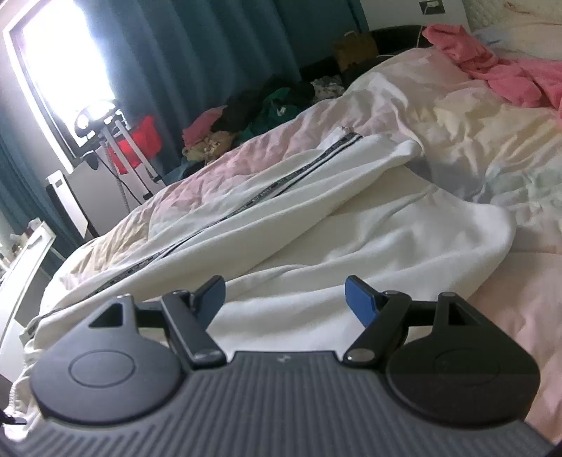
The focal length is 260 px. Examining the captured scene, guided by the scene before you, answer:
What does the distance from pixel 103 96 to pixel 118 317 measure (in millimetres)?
1994

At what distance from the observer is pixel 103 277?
0.478m

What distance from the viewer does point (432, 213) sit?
27.9 centimetres

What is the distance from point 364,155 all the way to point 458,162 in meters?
0.161

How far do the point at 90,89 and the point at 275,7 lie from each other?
142.0cm

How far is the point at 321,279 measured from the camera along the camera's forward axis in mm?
287

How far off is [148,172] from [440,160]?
1332 millimetres

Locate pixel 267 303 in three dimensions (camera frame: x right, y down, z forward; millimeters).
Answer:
(-21, 96, 291)

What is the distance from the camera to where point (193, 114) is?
1.520 m

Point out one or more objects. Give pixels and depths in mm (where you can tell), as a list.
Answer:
- pinkish duvet [474, 141]: 359 mm
- pink garment [492, 74]

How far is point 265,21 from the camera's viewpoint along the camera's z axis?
132.2 cm

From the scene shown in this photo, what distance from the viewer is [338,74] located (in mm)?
1504

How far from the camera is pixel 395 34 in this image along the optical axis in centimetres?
122.6

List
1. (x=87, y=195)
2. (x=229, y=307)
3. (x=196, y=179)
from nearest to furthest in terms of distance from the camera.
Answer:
(x=229, y=307) < (x=196, y=179) < (x=87, y=195)

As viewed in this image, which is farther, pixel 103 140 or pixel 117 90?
pixel 117 90

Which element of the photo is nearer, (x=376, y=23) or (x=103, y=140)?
(x=103, y=140)

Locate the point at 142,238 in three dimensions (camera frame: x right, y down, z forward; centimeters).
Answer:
(-35.3, 4.5, 57.1)

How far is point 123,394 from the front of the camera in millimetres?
38
